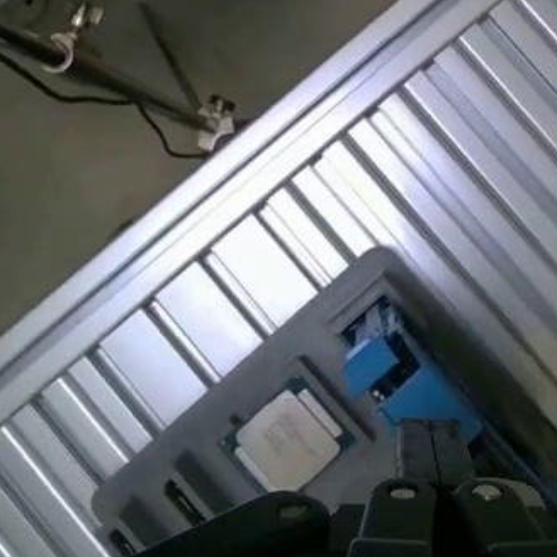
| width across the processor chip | 4.9 cm |
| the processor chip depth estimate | 33.1 cm |
